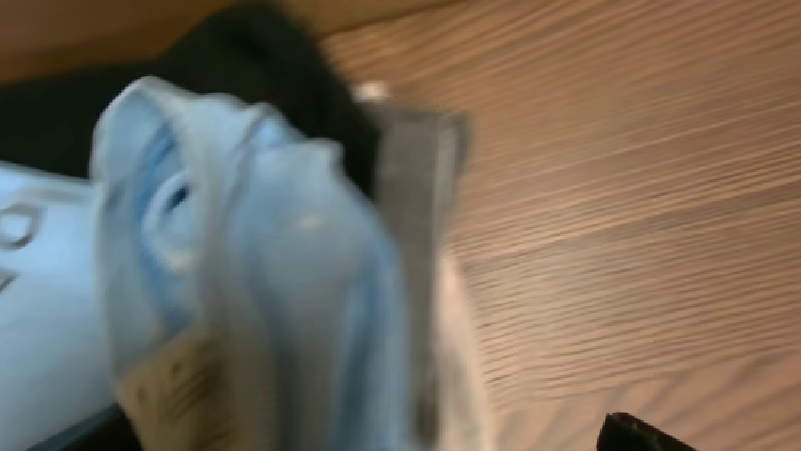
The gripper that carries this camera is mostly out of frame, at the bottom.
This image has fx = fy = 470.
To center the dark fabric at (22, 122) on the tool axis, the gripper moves 13.1 cm to the left and 4.2 cm up.
